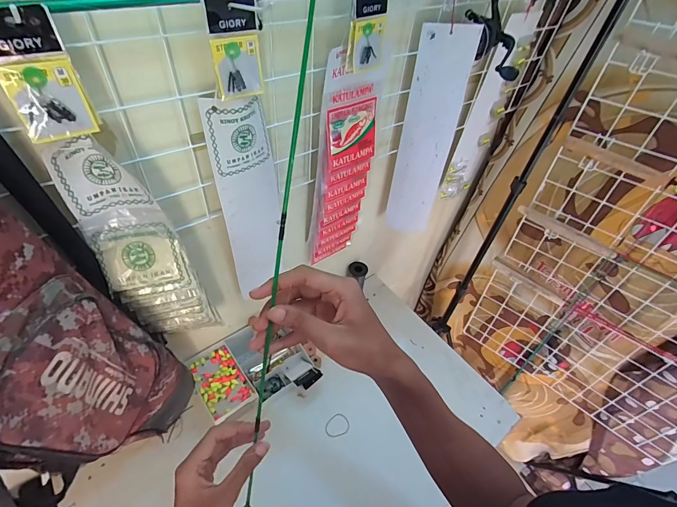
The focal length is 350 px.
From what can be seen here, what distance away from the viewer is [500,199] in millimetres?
953

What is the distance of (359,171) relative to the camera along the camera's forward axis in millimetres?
612

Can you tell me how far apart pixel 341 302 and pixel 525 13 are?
66.5cm

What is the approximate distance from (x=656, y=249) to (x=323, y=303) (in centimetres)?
75.7

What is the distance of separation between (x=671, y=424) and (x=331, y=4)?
118.1 cm

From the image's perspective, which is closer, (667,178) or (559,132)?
(667,178)

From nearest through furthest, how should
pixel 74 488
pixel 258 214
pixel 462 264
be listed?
1. pixel 258 214
2. pixel 74 488
3. pixel 462 264

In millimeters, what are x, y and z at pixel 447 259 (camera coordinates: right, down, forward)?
(375, 20, 1190)

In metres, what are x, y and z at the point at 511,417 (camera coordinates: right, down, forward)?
(0.378, 0.359, 0.760)

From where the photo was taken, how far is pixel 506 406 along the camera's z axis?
30.35 inches

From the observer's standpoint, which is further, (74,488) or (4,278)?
(74,488)

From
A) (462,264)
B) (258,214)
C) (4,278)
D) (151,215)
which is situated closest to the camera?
(4,278)

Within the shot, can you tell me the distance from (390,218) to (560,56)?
50.1 cm

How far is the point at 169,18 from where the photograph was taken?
342mm

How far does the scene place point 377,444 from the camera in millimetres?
707

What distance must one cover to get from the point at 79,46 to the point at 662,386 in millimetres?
1232

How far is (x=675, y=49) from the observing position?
1.660 feet

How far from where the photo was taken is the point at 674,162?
1.942 ft

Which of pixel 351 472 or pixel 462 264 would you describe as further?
pixel 462 264

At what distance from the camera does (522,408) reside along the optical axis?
119.6 centimetres

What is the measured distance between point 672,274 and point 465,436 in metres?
0.678

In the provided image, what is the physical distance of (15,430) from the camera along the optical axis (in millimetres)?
314

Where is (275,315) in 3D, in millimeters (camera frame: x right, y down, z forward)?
(-54, 54, 301)
